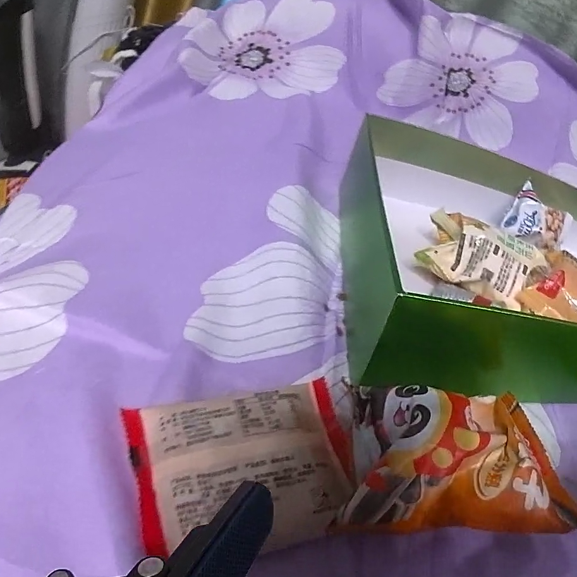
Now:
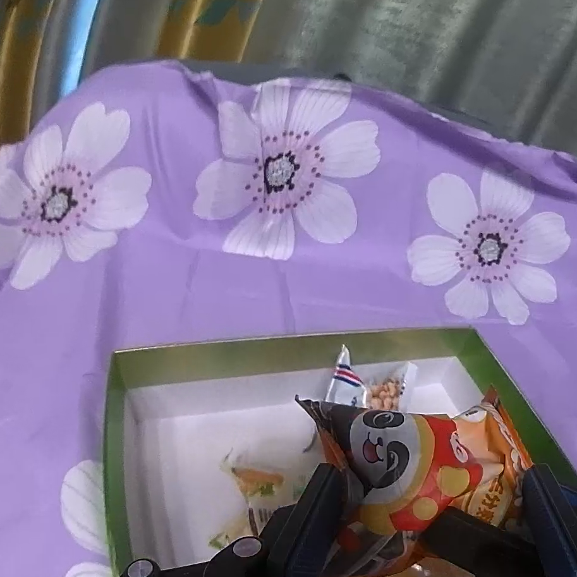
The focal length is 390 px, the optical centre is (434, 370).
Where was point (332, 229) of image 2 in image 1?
[490, 137]
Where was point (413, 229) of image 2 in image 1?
[555, 155]
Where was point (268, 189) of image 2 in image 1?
[447, 92]
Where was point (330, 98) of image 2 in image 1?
[504, 38]
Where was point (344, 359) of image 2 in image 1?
[528, 187]
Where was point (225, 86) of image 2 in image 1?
[430, 5]
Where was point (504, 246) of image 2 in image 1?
out of view
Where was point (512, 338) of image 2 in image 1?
out of view
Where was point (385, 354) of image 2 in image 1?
[551, 200]
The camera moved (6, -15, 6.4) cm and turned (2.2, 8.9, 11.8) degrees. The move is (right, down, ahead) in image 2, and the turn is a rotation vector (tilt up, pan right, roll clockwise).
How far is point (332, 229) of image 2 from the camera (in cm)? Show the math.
Same point in image 1: (490, 137)
Lens distortion: too large to triangulate
Estimated depth ≈ 44.5 cm
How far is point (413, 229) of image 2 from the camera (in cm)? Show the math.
Same point in image 1: (555, 155)
Lens distortion: too large to triangulate
Estimated depth ≈ 47.5 cm
